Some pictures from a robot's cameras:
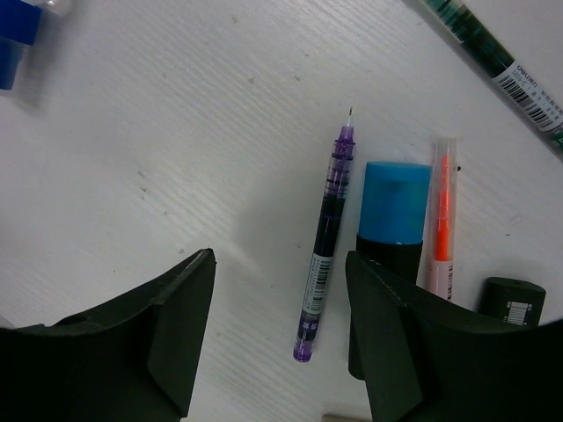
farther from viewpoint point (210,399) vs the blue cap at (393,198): Point (210,399).
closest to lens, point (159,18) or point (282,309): Point (159,18).
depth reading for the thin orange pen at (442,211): 14.7 cm.
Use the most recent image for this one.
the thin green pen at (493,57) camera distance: 12.9 cm.
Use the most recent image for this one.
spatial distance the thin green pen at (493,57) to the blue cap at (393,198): 6.4 cm.
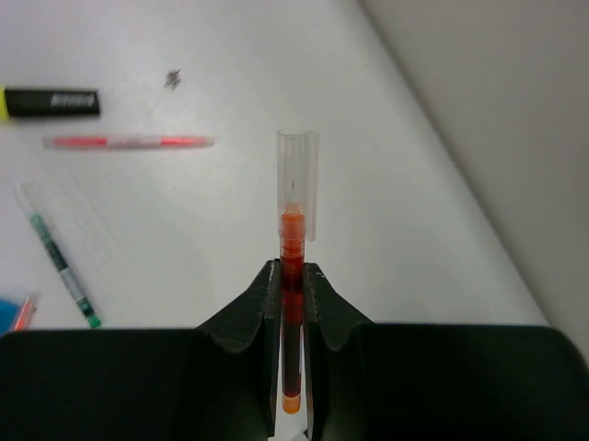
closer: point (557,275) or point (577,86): Point (577,86).
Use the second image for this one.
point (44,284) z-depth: 31.5 cm.
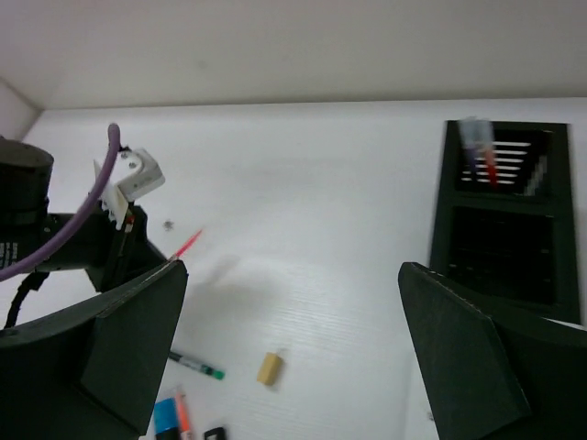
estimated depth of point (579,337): 6.9 cm.
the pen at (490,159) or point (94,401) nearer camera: Point (94,401).
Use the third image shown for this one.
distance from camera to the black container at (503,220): 31.0 cm.
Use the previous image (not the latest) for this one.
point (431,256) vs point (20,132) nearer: Point (20,132).
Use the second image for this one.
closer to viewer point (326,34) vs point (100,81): Point (100,81).
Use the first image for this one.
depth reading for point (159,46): 15.0 cm.
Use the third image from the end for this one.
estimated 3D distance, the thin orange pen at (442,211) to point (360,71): 6.8 cm.
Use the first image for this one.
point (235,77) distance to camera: 14.9 cm.
